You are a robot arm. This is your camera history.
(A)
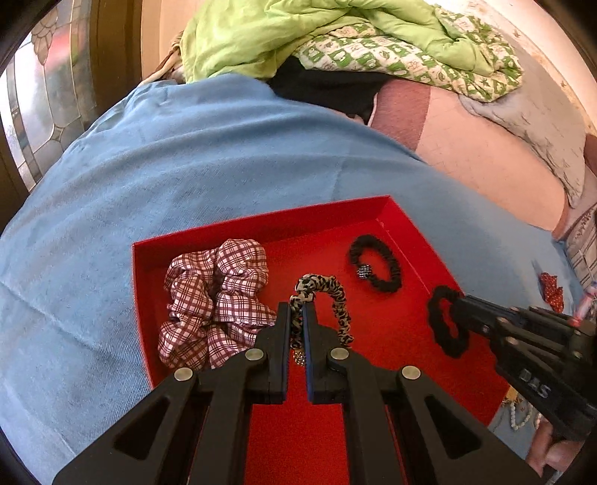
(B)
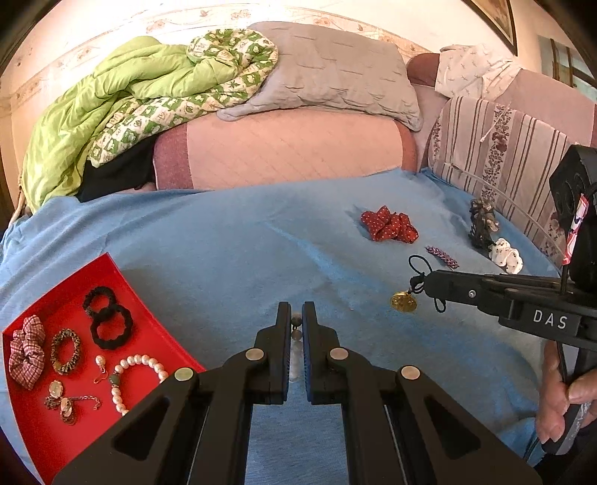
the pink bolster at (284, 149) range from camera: 527 millimeters
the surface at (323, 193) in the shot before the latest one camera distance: 253 millimeters
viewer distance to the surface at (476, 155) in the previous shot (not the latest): 374 millimeters
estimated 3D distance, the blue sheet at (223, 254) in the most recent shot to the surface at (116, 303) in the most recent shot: 166 millimeters
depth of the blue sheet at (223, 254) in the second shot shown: 309 millimeters
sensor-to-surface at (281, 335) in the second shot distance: 91 millimeters
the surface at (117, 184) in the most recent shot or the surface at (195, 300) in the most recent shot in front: The surface at (195, 300) in the most recent shot
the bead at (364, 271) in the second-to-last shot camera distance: 182 millimeters
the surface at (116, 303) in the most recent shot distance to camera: 211 millimeters
